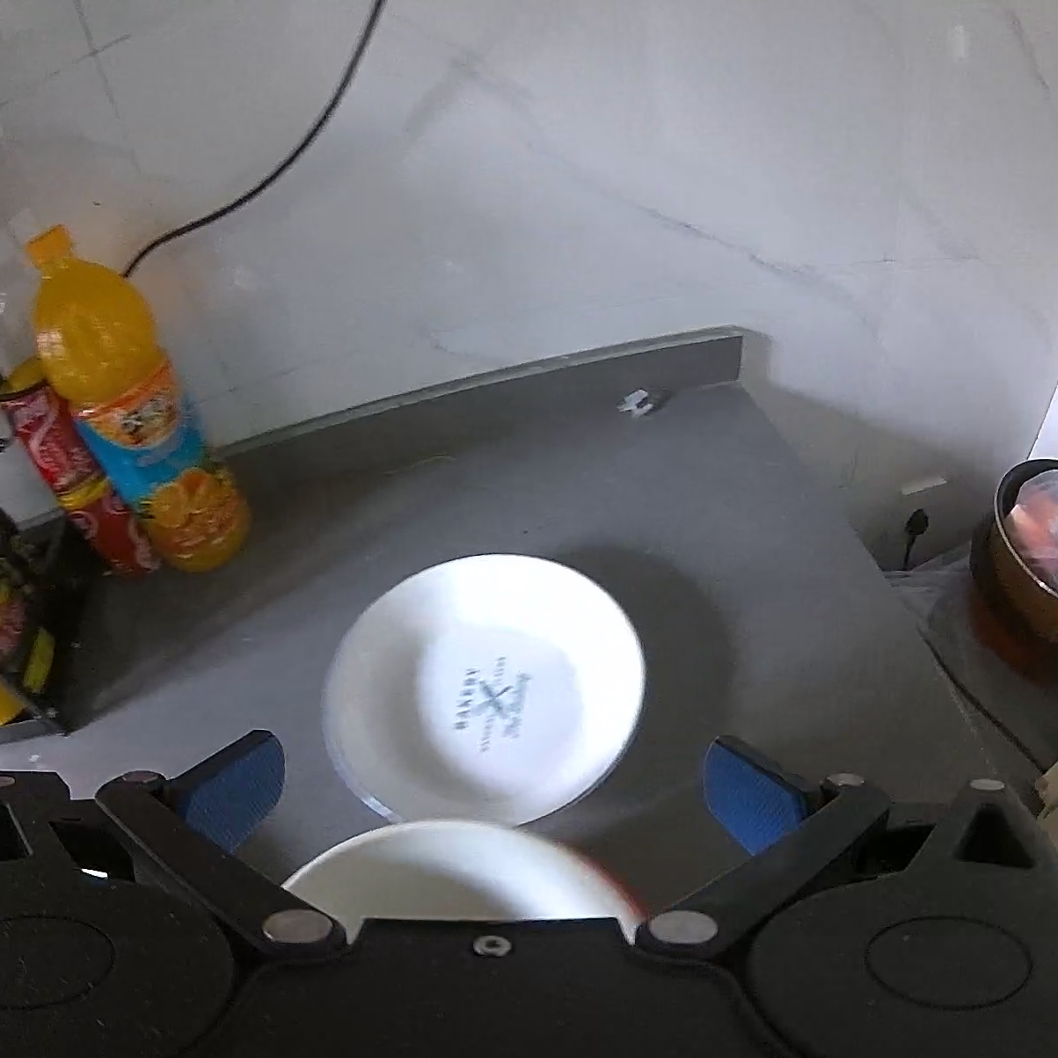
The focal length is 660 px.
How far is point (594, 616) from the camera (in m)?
0.38
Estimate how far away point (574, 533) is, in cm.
46.2
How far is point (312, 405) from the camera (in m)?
0.52
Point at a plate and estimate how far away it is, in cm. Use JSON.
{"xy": [485, 692], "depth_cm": 38.1}
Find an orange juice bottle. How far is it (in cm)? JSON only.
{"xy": [94, 327], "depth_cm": 33.8}
